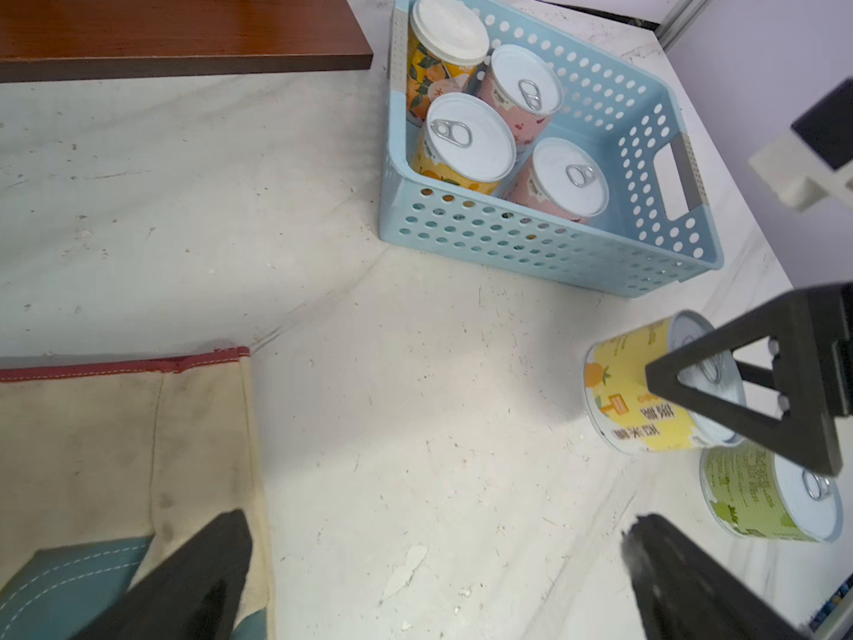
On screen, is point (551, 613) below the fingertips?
Yes.

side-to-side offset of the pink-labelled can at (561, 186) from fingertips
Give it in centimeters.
Right: 9.5 centimeters.

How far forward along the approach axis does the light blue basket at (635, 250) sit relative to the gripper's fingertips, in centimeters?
Approximately 23.5 centimeters.

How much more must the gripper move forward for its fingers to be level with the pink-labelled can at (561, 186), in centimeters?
Approximately 26.7 centimeters.

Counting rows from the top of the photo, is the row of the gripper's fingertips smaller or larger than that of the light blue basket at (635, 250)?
Larger.

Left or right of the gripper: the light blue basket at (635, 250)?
Right.

